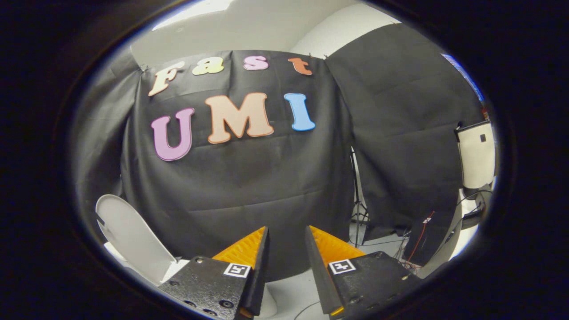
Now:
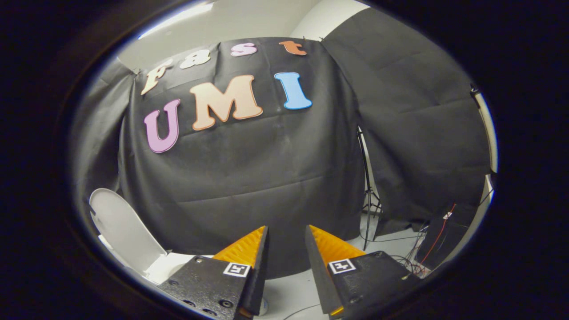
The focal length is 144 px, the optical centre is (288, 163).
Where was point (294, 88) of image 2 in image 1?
[301, 110]
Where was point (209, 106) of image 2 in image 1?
[224, 121]
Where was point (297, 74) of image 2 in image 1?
[303, 96]
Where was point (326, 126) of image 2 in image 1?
[326, 147]
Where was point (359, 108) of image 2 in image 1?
[354, 130]
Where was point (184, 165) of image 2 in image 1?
[196, 175]
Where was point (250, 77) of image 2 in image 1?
[263, 95]
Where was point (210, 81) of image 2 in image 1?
[225, 94]
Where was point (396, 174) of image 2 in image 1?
[382, 187]
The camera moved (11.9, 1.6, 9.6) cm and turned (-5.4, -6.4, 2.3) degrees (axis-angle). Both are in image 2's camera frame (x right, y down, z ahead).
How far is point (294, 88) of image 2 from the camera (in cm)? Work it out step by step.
In image 1: (301, 110)
Lens distortion: too large to triangulate
Depth ≈ 67.8 cm
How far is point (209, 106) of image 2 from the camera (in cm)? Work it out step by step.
In image 1: (224, 121)
Lens distortion: too large to triangulate
Depth ≈ 57.8 cm
